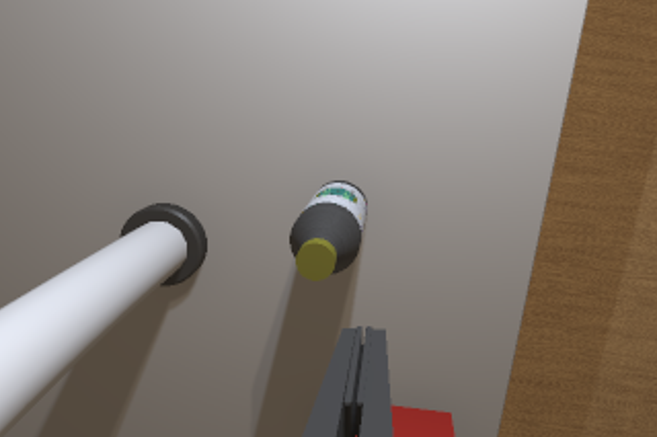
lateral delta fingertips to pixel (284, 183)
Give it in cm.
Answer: left by 11.3
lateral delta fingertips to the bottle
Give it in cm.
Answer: left by 4.5
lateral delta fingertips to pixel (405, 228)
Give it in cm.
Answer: right by 1.8
